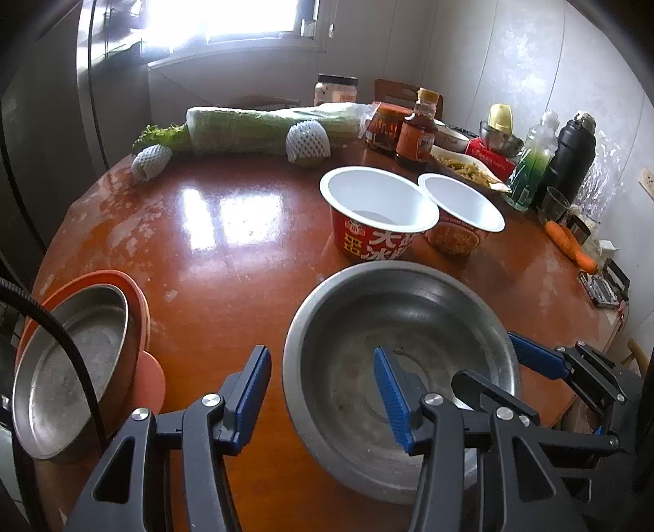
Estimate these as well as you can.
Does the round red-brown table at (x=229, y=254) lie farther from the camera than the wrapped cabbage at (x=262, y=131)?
nope
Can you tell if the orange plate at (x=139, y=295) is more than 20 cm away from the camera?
nope
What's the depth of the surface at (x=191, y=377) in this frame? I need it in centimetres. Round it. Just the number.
14
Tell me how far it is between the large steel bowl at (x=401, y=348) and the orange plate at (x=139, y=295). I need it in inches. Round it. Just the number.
7
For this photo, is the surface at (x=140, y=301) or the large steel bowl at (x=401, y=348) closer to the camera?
surface at (x=140, y=301)
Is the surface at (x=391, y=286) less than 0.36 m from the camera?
yep
